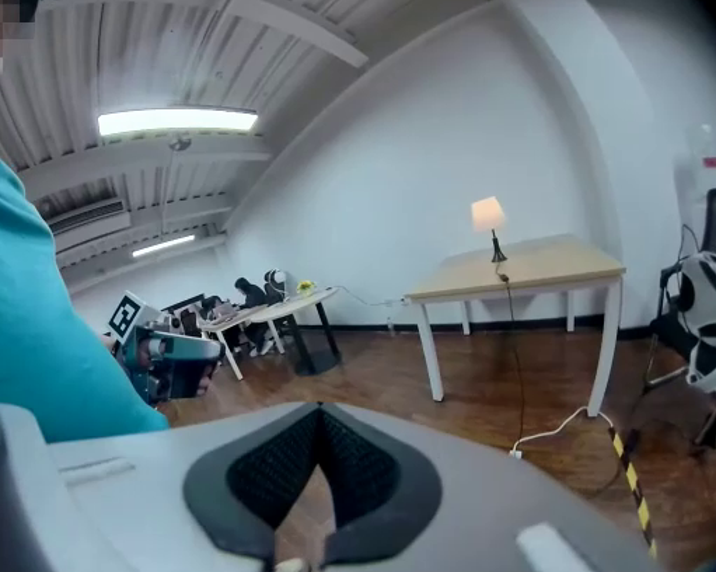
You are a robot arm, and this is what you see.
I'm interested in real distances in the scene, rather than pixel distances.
Going straight from the spot at <296, 362> to the spot at <286, 135> covers 3.2 meters.
Between the spot at <286, 135> and the spot at <489, 383>, the more distant from the lens is the spot at <286, 135>.
The camera sees the spot at <296, 362> at a depth of 2.3 meters.
Measured from the camera, the spot at <481, 131> is 1.5 meters away.
